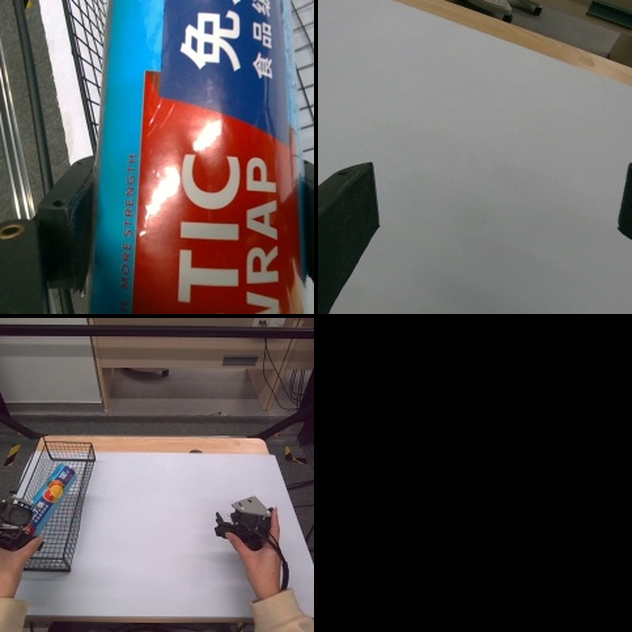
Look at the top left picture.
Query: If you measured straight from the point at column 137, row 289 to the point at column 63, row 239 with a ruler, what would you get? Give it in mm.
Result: 23 millimeters
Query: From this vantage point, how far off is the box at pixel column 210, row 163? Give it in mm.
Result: 65 millimeters
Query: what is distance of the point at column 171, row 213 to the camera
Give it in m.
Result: 0.06 meters
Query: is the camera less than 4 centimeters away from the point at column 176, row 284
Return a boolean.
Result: false
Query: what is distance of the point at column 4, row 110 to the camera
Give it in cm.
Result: 105 centimeters
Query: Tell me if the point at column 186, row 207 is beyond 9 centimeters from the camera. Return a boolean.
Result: false
